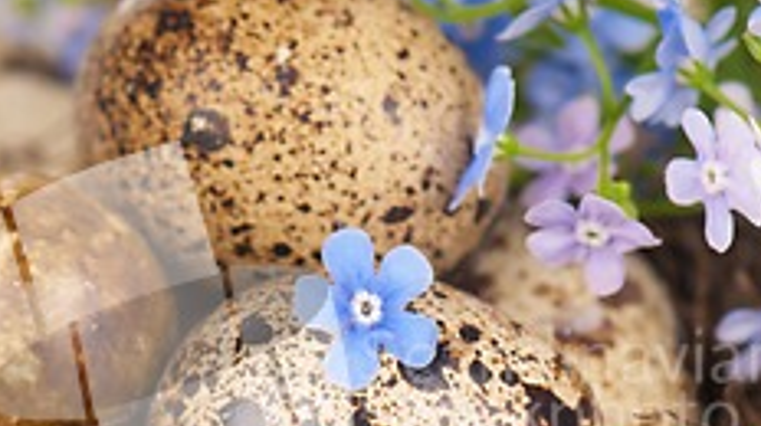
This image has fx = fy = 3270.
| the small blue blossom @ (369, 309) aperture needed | 1.1 centimeters |
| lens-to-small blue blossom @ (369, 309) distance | 23.3 centimeters |
